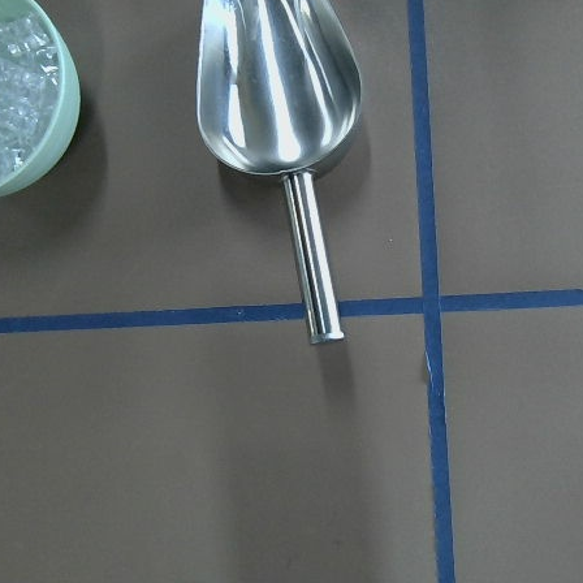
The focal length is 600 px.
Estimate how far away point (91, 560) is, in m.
0.37
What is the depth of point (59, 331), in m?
0.39
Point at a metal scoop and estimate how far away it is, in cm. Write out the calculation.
Location: (279, 87)
Edges: (214, 154), (342, 154)
Size in pixels = 342 - 214 = 128 px
Real size: about 7.3 cm
Distance = focal length * real size / size in pixels = 600 * 7.3 / 128 = 34.2 cm
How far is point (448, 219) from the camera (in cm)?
36.5
